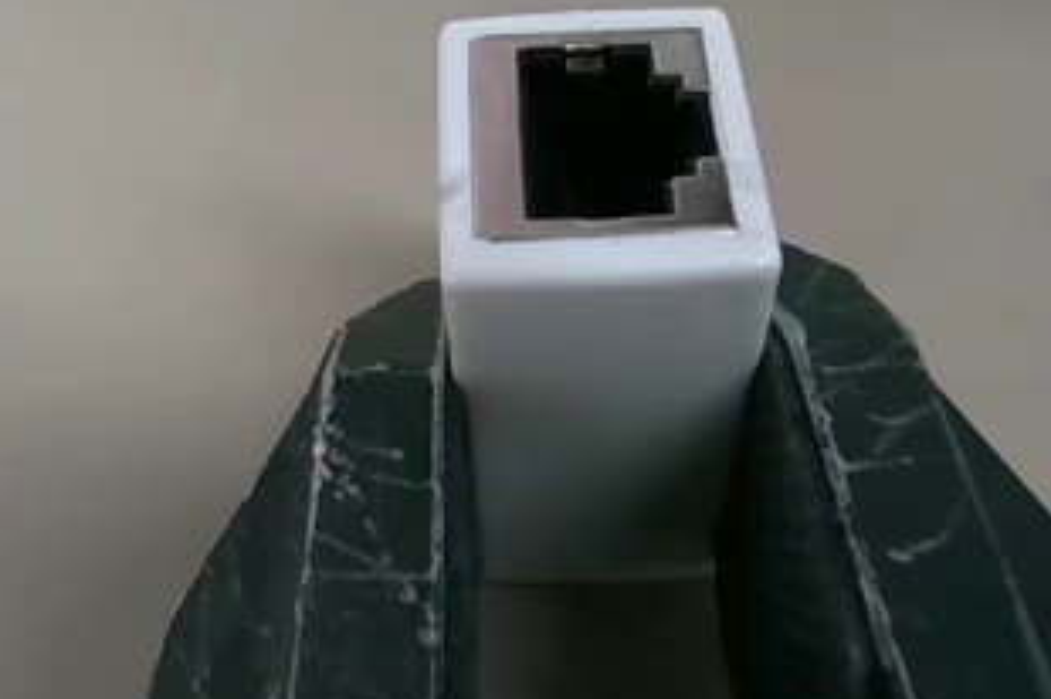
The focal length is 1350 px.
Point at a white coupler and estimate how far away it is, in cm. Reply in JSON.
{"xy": [601, 269], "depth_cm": 7.2}
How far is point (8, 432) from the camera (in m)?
0.100
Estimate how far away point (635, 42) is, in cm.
8.4
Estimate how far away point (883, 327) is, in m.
0.075
